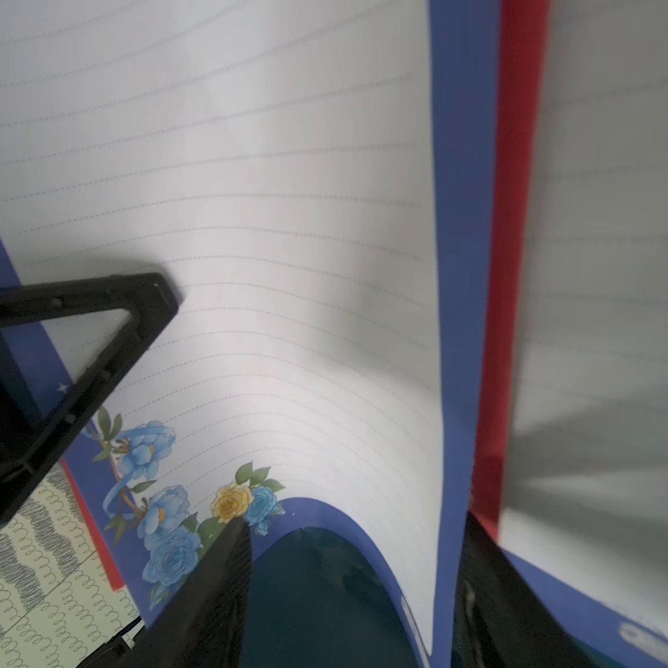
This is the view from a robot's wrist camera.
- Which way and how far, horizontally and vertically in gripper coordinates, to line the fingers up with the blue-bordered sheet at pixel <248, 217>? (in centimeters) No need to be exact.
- left 3 cm; up 6 cm
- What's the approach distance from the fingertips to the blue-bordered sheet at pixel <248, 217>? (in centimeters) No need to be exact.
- 5 cm
